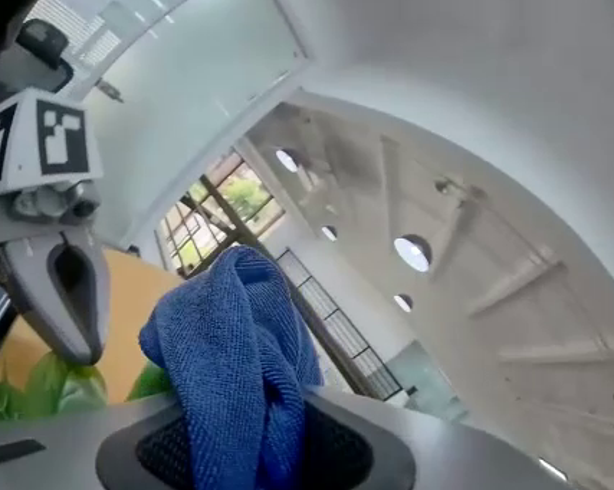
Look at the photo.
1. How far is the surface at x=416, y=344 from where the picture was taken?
526.3 cm.
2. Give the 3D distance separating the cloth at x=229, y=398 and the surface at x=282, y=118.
547.9 cm.
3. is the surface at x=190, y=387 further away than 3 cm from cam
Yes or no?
Yes.
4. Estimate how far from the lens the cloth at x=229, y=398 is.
6.4 cm.
